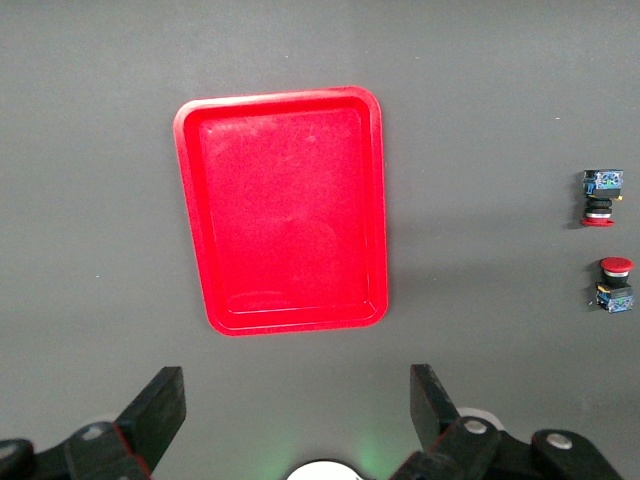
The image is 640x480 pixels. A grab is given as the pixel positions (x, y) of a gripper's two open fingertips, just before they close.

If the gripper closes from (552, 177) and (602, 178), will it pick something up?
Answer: No

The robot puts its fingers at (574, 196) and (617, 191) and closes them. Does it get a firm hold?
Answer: Yes

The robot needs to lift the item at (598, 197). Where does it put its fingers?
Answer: [[578, 225], [613, 166]]

